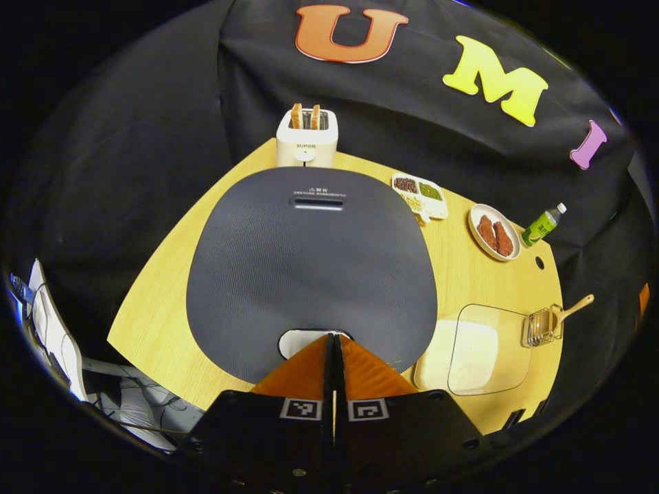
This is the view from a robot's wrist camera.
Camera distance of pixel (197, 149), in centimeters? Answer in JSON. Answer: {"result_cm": 59.6}
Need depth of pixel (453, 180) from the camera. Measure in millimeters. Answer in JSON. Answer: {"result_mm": 632}
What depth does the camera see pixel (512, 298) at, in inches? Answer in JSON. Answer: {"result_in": 14.4}
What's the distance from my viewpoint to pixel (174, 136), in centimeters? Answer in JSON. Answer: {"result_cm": 48.4}
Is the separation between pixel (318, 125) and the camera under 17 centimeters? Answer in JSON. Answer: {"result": false}
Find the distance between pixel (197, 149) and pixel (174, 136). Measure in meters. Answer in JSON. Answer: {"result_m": 0.119}
